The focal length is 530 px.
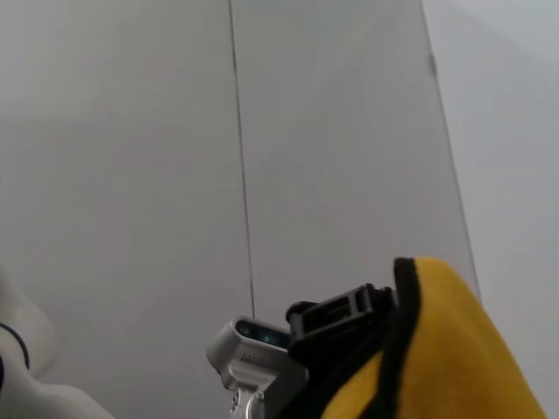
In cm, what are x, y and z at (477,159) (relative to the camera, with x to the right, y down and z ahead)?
(34.3, -9.2, 95.1)

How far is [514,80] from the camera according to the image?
0.862 meters

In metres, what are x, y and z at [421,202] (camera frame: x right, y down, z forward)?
(0.239, -0.015, 0.932)

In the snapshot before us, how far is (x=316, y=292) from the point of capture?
2.691 ft

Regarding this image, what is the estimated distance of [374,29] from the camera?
3.249ft

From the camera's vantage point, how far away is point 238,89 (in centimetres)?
86.2

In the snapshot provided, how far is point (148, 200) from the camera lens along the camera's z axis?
0.769 metres

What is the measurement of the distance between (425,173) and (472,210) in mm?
112

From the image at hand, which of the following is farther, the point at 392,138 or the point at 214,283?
the point at 392,138

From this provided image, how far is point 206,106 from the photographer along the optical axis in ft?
2.742

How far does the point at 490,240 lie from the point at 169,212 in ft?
1.797

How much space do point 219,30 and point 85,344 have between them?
20.85 inches

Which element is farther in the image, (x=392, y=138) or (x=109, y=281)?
(x=392, y=138)

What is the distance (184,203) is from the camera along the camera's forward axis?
78.5 centimetres

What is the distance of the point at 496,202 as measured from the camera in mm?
908

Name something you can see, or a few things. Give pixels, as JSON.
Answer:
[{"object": "towel", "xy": [437, 349]}]

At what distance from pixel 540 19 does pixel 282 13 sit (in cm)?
41.2
